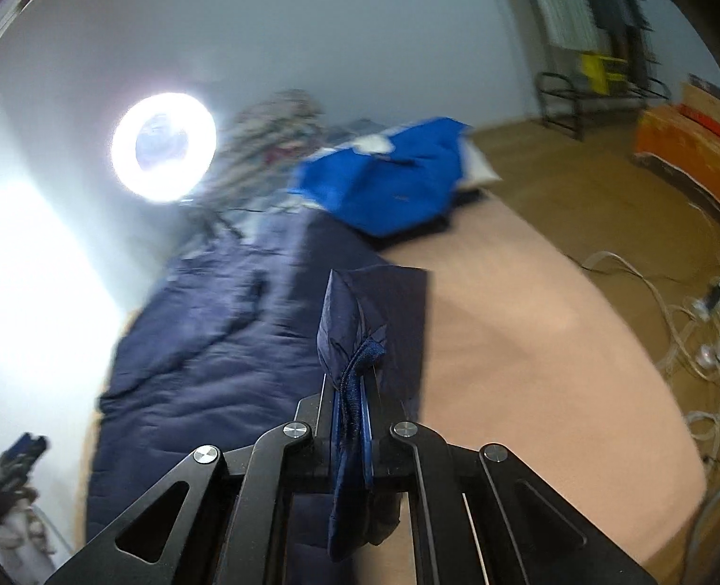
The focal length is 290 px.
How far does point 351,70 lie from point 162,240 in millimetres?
1232

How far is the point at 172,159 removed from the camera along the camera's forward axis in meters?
0.56

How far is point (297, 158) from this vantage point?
1111 millimetres

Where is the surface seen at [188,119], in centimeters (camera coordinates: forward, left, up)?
(50.6, 39.8, 41.1)

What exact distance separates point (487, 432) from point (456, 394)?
0.152 ft

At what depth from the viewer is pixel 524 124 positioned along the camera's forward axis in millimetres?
1375

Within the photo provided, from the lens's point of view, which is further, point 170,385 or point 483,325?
point 170,385

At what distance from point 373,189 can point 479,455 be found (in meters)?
0.40

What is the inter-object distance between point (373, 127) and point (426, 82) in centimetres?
54.8

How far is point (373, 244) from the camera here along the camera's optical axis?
1.504 feet

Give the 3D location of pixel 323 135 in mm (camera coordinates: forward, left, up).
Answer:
(1077, 147, 651)

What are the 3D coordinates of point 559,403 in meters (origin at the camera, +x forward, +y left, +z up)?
(0.198, -0.177, -0.096)

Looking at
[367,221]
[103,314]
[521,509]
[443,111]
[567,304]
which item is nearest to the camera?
[521,509]

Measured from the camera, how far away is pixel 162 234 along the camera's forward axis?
3.130 ft

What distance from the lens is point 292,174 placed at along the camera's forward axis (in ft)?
3.41

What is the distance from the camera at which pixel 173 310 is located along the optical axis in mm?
567

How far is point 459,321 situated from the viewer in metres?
0.30

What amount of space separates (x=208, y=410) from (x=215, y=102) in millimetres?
1539

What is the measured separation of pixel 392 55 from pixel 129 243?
152.3cm

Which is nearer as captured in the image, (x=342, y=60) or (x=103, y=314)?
(x=103, y=314)

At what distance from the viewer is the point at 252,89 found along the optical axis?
1.16 metres

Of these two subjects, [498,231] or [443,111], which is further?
[443,111]

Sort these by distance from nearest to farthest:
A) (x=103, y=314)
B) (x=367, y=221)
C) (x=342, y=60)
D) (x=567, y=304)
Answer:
1. (x=567, y=304)
2. (x=367, y=221)
3. (x=103, y=314)
4. (x=342, y=60)
